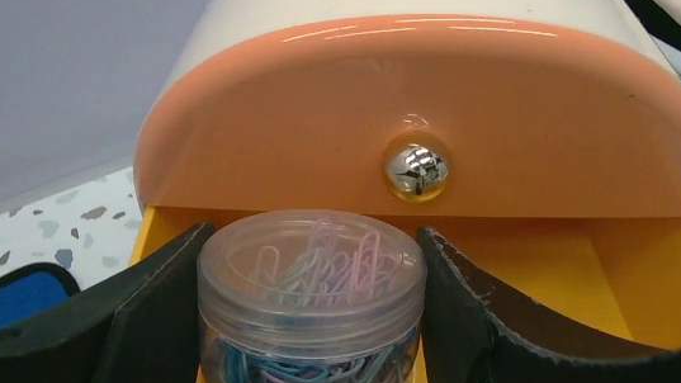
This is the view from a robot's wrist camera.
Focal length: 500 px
From where this photo was taken, how far away is the open yellow drawer at pixel (589, 269)? A rough figure will do. (Use "None" if it's out of view.)
=> 250 mm
How far left or right of the fingertips is the orange drawer at pixel (436, 103)? A rough figure will do. (Use "None" if it's out of view.)
=> 37 mm right
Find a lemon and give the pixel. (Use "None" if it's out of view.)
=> None
